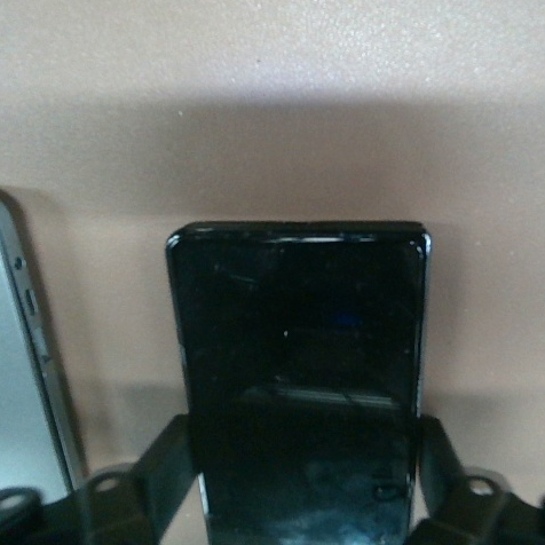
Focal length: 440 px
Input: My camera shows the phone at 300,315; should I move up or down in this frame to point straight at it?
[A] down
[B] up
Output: [B]
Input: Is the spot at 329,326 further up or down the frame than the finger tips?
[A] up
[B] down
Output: [A]
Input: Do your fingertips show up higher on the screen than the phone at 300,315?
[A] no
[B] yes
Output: [A]
